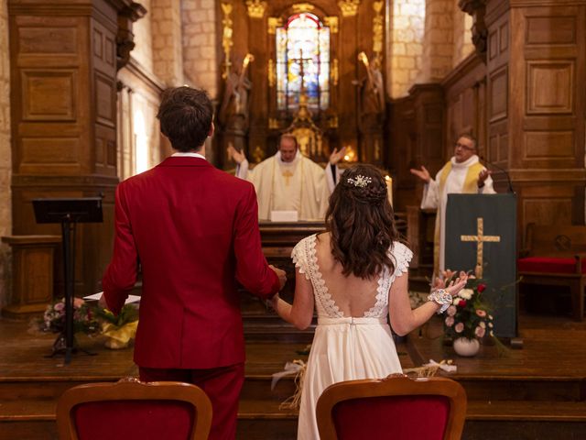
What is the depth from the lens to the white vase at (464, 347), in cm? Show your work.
Edge pixels: (453, 347), (480, 347)
Real size across the view ≈ 19.6 cm
Size in pixels = 480 - 453 = 27 px
Focal length ≈ 670 px
Depth = focal length × real size / size in pixels = 670 × 19.6 / 27 = 486.4 cm
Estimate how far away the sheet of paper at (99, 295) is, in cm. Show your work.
Edge pixels: (85, 296), (140, 300)
Real size across the view ≈ 30.3 cm
Size in pixels = √((140 - 85)² + (300 - 296)²) = 55 px
Depth = focal length × real size / size in pixels = 670 × 30.3 / 55 = 369.1 cm
